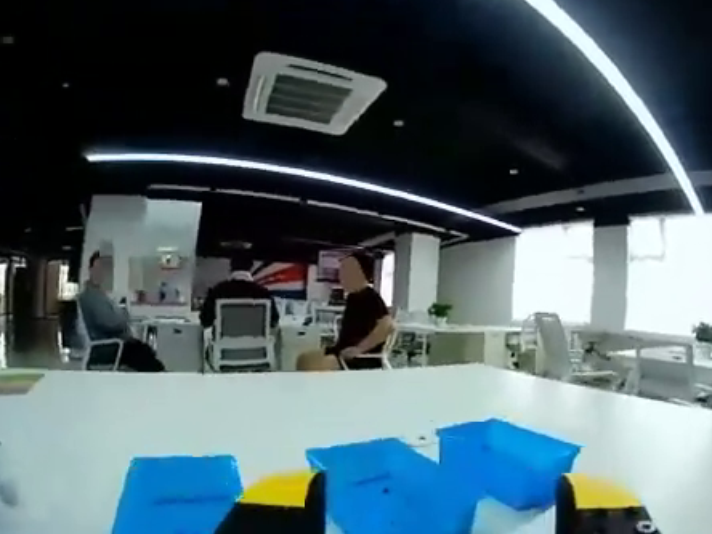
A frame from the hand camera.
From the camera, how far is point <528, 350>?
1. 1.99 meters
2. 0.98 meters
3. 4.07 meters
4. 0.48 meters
3
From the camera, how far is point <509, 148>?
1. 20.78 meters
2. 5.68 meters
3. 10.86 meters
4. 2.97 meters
4
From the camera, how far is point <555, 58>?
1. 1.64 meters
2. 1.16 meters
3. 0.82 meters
1
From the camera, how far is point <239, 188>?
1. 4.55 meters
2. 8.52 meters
1
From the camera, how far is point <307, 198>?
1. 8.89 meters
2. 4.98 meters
2
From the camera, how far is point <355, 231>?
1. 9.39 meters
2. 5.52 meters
2
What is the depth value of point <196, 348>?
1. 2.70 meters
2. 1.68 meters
1
